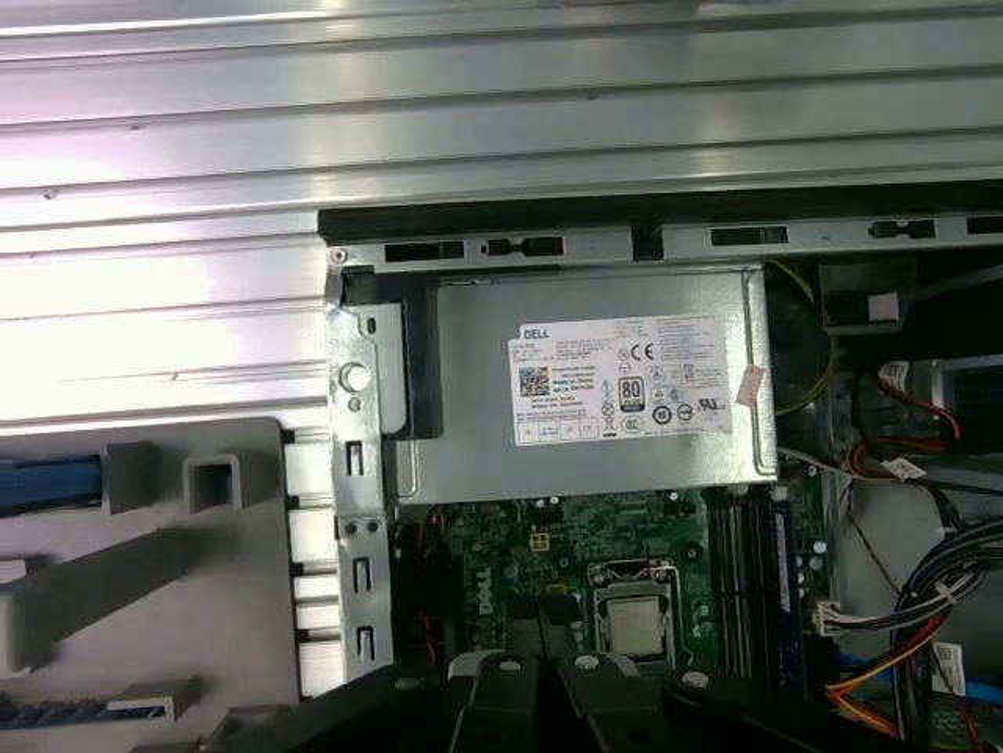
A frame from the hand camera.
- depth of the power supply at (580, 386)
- around 8.7 inches
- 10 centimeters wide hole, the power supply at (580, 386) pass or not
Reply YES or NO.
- YES
